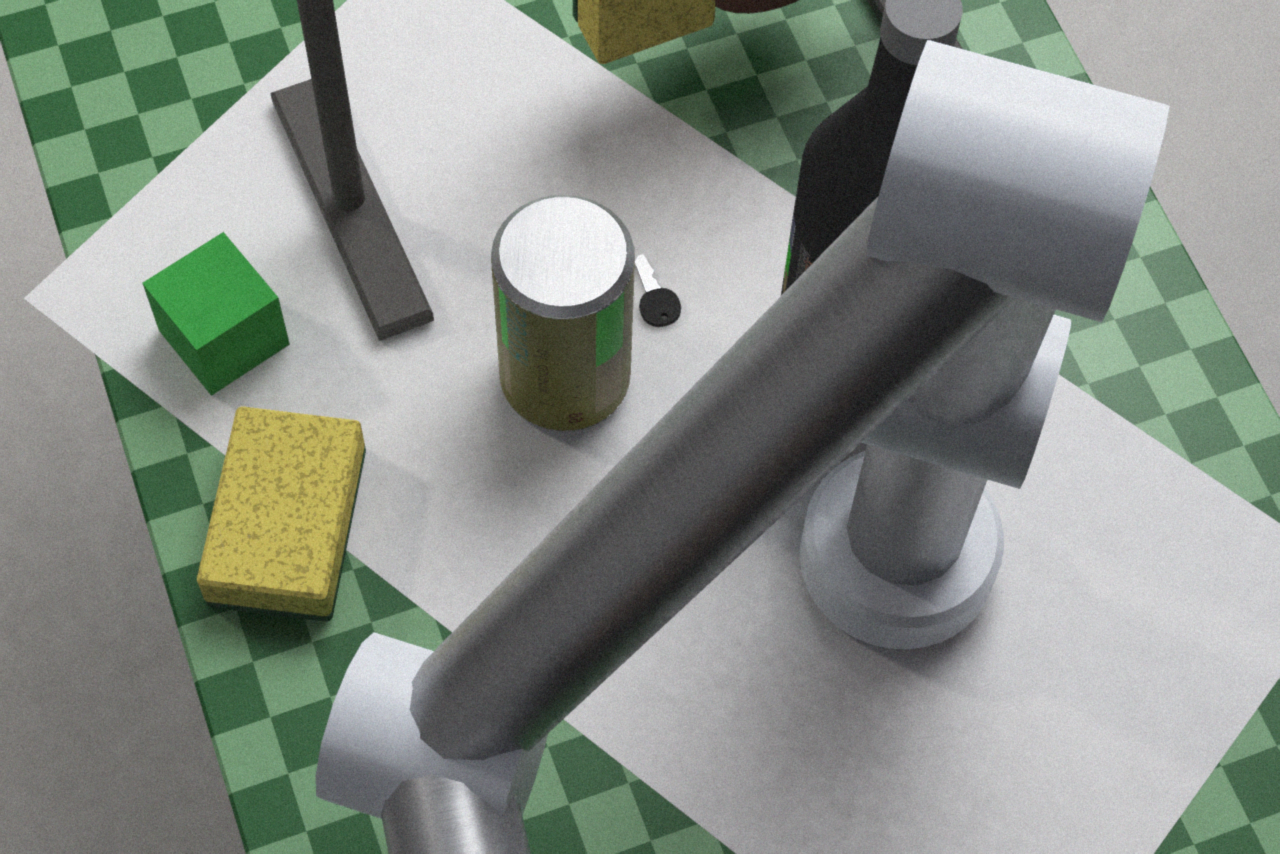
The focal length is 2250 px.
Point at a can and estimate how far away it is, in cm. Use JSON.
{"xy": [563, 311], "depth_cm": 101.5}
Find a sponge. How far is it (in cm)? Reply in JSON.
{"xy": [282, 514], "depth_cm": 106.4}
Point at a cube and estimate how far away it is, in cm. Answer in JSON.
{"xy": [217, 313], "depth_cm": 109.3}
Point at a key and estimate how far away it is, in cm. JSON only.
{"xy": [656, 298], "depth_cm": 115.4}
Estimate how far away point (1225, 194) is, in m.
1.96
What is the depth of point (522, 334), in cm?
104.1
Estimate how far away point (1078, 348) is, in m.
1.15
